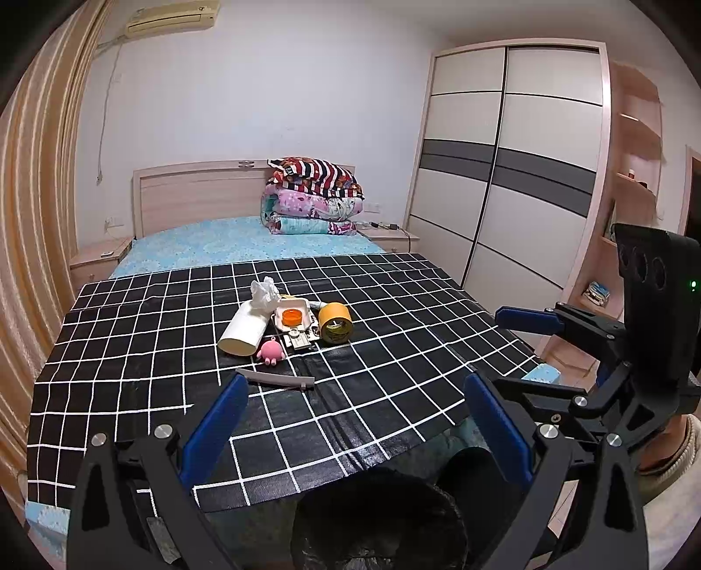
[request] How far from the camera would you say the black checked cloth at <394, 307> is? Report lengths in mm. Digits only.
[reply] 491
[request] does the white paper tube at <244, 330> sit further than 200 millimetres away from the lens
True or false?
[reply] true
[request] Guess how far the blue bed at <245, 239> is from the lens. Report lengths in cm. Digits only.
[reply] 149.9
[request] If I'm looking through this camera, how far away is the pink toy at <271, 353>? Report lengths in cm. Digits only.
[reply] 32.2
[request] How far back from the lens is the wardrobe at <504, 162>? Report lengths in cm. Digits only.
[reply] 155.2
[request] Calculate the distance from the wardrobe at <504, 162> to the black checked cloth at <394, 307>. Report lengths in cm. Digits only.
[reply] 177.1
